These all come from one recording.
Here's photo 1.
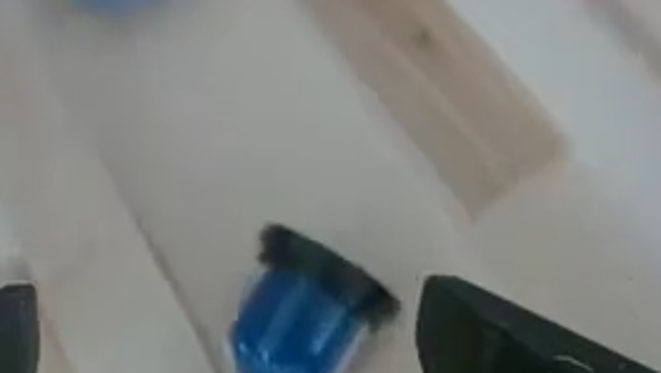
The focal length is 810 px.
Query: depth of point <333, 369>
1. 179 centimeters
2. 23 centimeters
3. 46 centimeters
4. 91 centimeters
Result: 2
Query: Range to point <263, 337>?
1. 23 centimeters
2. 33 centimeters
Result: 1
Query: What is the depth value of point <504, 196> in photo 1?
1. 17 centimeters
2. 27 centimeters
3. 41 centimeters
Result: 2
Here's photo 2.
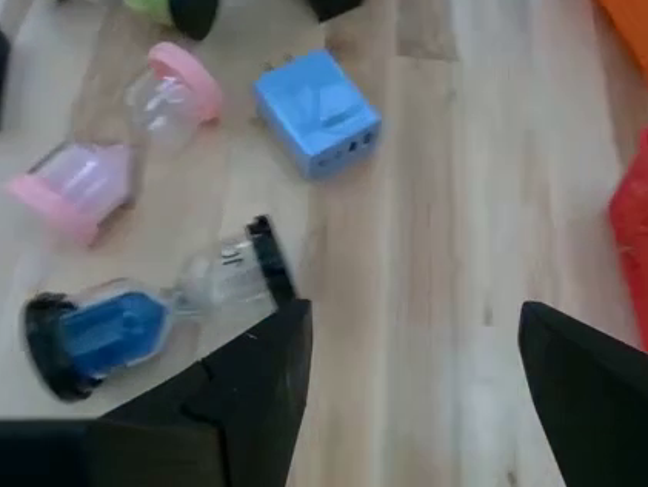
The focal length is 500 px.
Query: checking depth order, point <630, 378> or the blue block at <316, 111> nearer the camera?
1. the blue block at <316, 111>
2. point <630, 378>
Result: 2
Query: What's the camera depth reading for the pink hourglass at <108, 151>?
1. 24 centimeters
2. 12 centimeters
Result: 1
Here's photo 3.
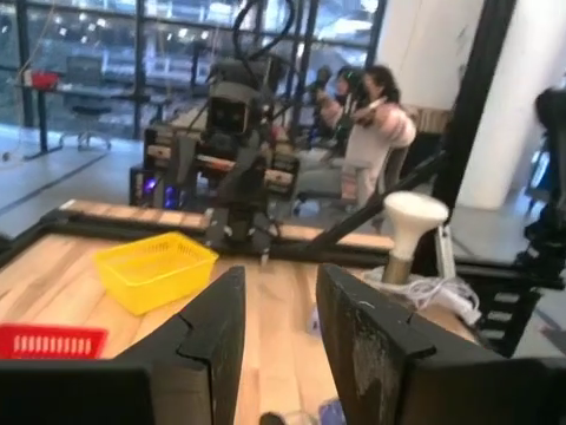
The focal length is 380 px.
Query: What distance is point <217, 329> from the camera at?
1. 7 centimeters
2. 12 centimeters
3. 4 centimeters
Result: 1
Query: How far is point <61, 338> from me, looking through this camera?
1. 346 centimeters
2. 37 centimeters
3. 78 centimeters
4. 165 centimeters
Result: 2
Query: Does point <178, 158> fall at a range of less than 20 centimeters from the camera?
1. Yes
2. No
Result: 2
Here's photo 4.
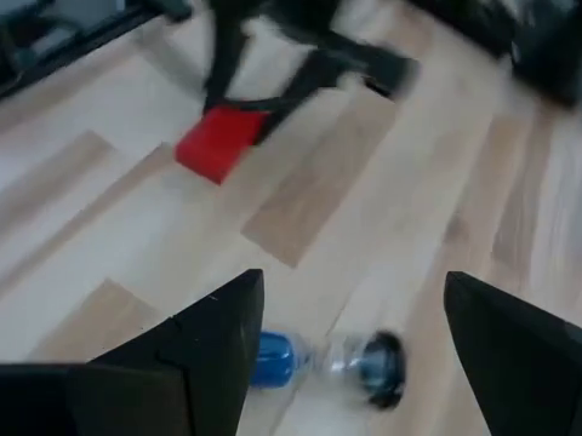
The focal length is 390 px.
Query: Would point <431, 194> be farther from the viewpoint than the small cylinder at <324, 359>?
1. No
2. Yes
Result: 2
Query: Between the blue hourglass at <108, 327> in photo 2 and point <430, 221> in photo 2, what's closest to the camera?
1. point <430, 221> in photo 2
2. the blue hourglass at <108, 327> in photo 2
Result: 2
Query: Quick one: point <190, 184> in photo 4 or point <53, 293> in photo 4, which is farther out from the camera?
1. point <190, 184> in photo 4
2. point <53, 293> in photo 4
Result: 1
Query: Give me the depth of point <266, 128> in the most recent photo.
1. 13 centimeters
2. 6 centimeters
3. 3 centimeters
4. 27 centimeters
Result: 4
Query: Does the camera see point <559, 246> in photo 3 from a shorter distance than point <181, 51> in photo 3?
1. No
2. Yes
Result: 2
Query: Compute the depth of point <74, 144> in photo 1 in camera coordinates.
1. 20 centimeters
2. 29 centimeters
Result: 2
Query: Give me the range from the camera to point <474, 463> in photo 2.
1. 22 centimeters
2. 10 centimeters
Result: 1
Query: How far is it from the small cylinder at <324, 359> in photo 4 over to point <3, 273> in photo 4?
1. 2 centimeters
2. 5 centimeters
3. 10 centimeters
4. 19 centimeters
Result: 4
